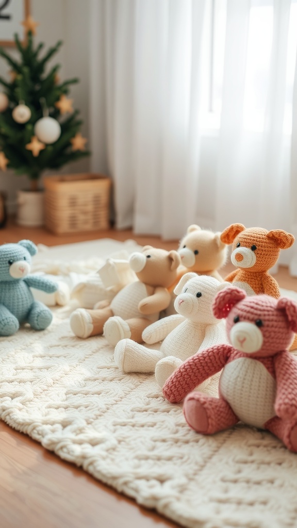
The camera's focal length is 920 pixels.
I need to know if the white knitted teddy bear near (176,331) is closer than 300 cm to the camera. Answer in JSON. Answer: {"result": true}
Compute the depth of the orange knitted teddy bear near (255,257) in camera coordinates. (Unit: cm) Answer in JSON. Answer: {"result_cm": 181}
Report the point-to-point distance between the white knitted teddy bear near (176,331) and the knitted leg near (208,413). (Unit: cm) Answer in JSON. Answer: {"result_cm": 29}
